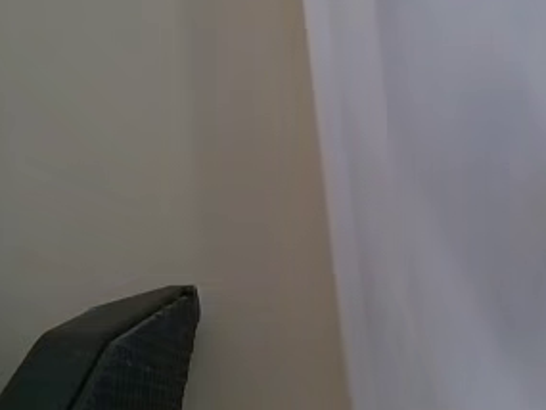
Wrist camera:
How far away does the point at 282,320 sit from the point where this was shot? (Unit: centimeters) 10.9 cm or so.
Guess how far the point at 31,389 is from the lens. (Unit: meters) Somewhere near 0.071 m.
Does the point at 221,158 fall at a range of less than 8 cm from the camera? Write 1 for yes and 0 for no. 0
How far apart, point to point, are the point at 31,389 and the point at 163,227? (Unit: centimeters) Close to 4.0 cm.
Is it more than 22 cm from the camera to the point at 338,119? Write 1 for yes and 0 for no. 0
